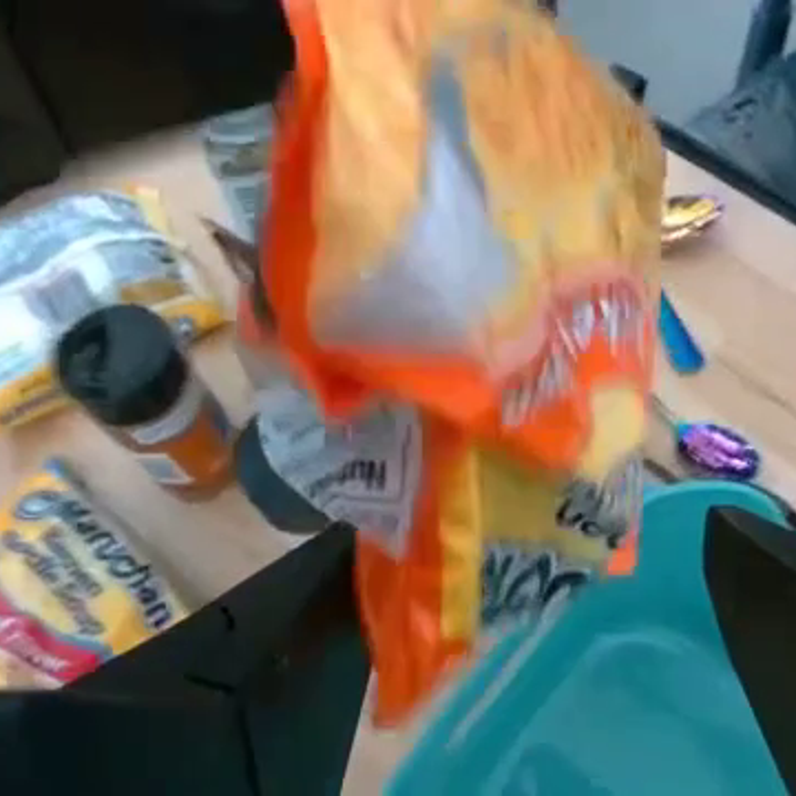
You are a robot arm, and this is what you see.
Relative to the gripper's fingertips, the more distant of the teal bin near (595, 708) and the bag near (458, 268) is the teal bin.
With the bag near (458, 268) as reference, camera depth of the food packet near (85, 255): farther.
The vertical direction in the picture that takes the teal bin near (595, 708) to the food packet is up.
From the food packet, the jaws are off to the right as seen in the photo.
